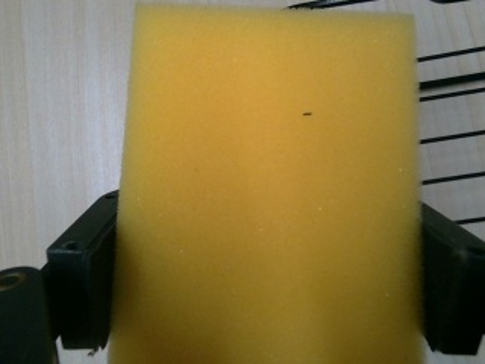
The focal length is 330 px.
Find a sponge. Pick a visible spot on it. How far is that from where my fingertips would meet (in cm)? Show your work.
Where the fingertips would meet: at (248, 201), depth ~ 11.2 cm
Sponge: at (269, 188), depth ~ 7.0 cm
Forward = object depth - fingertip depth = 7.0 - 11.2 = -4.2 cm
Right of the fingertips ~ 0.1 cm
Down from the fingertips ~ -0.5 cm
Straight-line distance = sqrt(forward**2 + right**2 + down**2) = sqrt((-4.2)**2 + 0.1**2 + (-0.5)**2) = 4.2 cm
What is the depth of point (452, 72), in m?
0.174
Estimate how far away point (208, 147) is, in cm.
7.1
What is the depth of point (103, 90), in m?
0.191
